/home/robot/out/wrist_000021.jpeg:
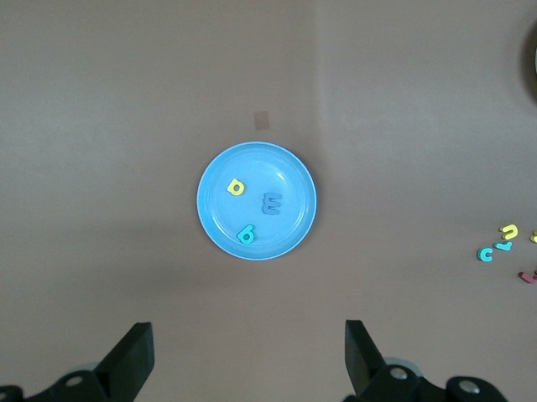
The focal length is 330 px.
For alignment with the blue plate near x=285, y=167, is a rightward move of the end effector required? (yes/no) yes
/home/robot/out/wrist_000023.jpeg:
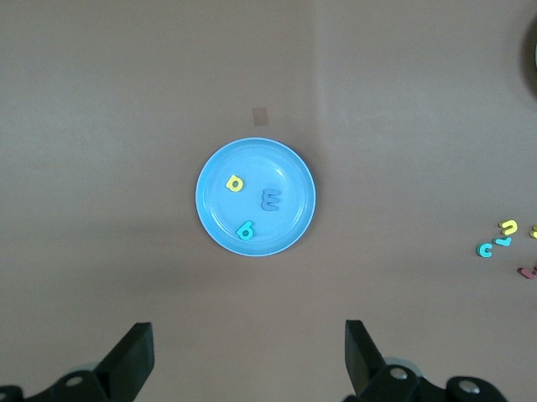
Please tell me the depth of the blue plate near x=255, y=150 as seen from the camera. 21.3 inches
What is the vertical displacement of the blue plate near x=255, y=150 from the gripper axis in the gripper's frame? up: 4.7 inches
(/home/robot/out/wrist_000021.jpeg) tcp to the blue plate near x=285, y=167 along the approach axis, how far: 15.5 inches
